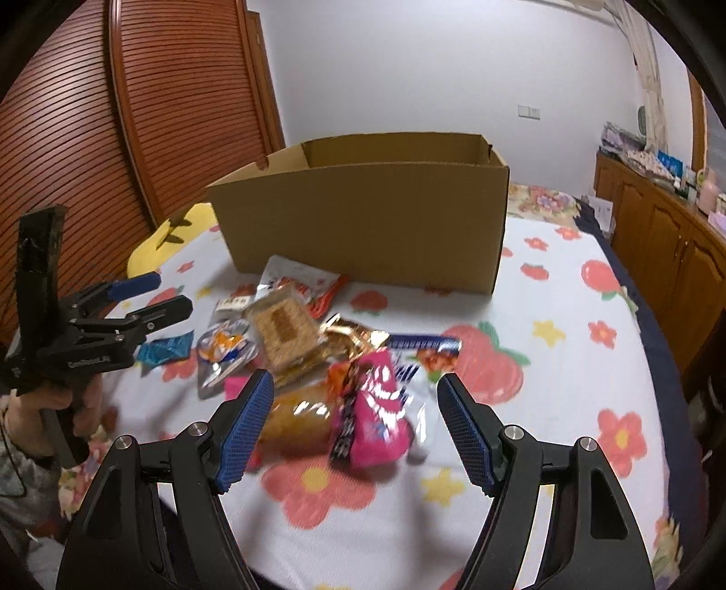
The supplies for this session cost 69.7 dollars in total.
Distance of the pink pack at column 372, row 413 from the lens, in centimetres? Leave out the unit.
15

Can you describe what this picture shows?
A black gripper faces a pile of colourful wrapped packs in front of an open cardboard box on a flower-patterned cloth, while a hand holds another gripper device at the left.

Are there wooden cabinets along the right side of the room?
Yes, there are wooden cabinets on the right side.

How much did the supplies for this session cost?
The supplies cost 69.7 dollars.

please estimate depth for the surface at column 217, row 430
I need it in centimetres. Leave out the unit.
7

How far are the surface at column 582, row 346 and the pink pack at column 372, row 413 from each other, in centimetres? Leave out the unit.
19

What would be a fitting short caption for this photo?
Wrapped snacks beside a cardboard box

